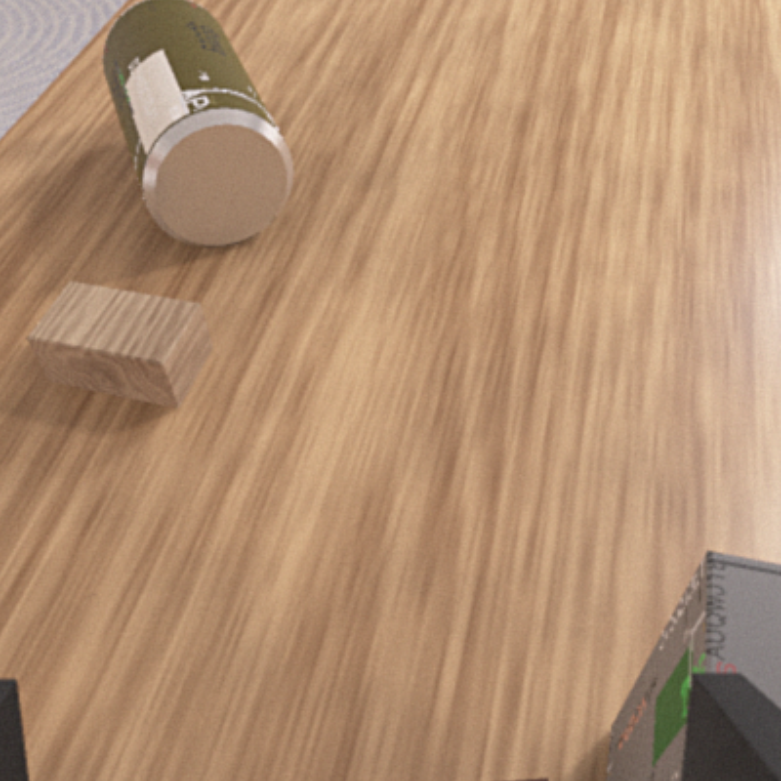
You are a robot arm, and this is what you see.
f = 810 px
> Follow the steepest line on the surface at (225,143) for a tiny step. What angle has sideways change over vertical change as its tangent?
0°
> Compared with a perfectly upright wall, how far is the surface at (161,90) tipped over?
67°
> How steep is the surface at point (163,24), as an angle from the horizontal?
1°
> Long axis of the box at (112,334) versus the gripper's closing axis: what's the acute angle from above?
18°
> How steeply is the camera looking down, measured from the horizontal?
48°
